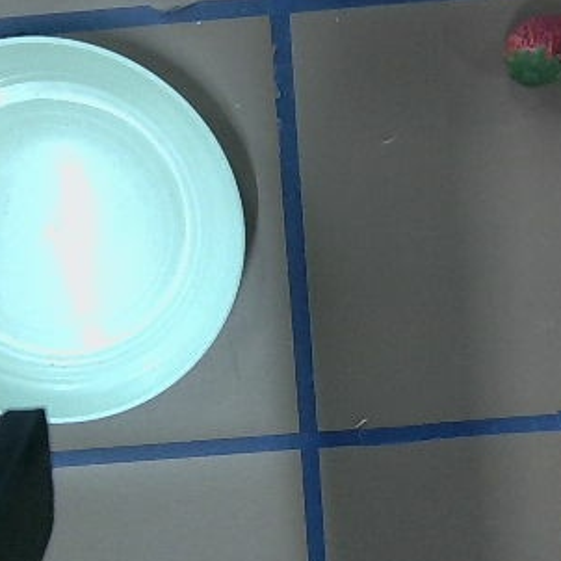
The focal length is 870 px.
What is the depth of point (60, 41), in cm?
41.2
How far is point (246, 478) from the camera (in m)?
0.488
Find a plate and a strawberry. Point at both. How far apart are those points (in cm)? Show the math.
Plate: pixel (49, 216), depth ≈ 44.8 cm
Strawberry: pixel (539, 49), depth ≈ 40.7 cm
Gap in the image plane ≈ 25.2 cm
Depth gap = 44.8 − 40.7 = 4.1 cm
Distance = √(gap in the image plane² + depth gap²) = √(25.2² + 4.1²) = 25.5 cm
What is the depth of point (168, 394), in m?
0.477
